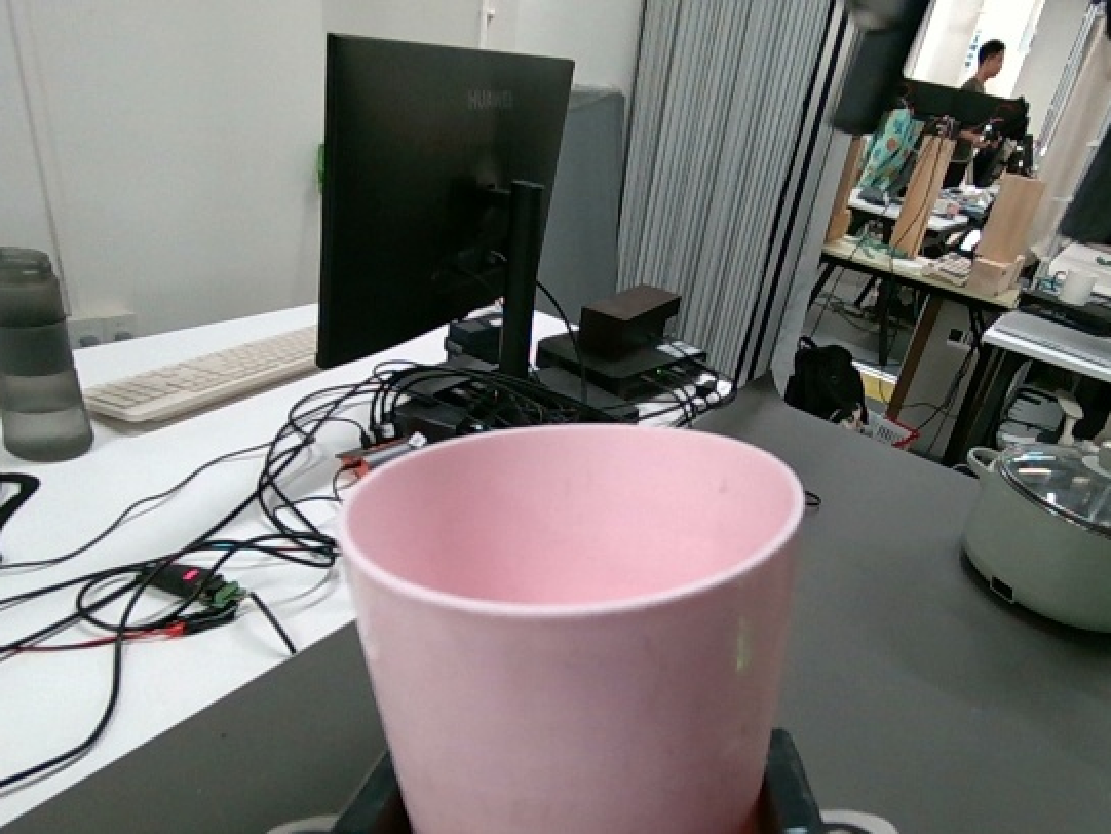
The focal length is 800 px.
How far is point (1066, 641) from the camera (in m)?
0.89
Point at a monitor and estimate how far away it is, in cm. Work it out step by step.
Position in the image: (438, 206)
Edges: (439, 326), (450, 49)
Size in pixels = √((450 - 439)² + (326 - 49)²) = 277 px
Real size ≈ 30.7 cm
Distance = focal length × real size / size in pixels = 800 × 30.7 / 277 = 88.7 cm
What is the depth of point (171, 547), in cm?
76.7
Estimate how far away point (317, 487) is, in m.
0.90
